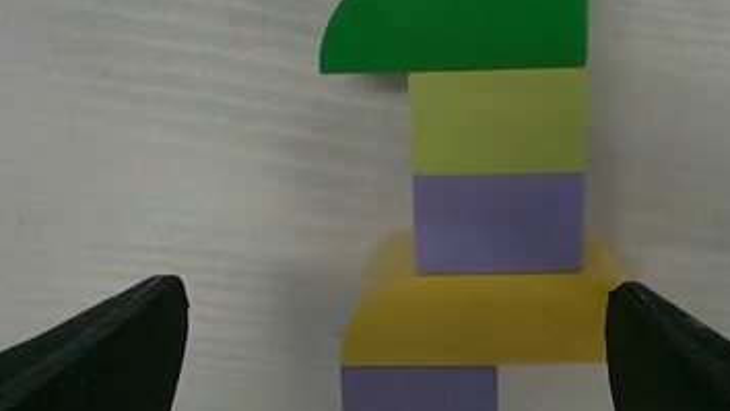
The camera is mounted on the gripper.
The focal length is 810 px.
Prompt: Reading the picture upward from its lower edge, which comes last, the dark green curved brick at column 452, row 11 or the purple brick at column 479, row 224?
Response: The dark green curved brick

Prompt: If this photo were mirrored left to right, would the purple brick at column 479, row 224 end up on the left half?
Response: Yes

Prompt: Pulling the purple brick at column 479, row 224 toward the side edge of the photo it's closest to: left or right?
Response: Right

